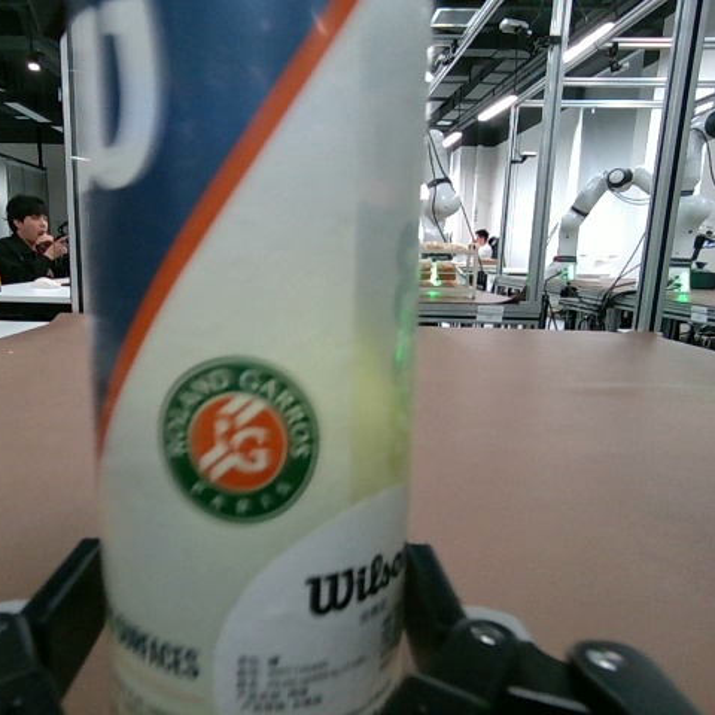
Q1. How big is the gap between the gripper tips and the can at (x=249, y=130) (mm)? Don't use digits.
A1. one hundred twenty-two millimetres

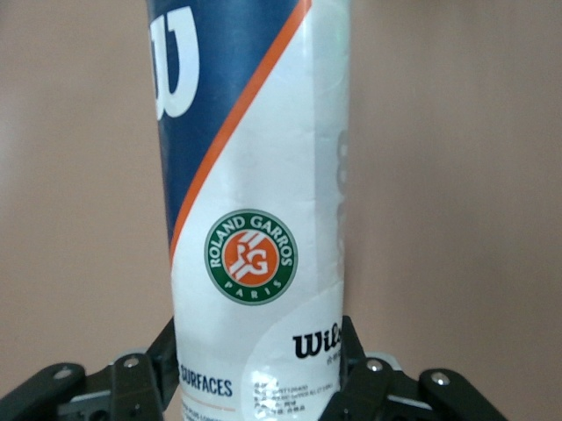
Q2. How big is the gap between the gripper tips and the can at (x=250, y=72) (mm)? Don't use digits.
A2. one hundred twenty-four millimetres

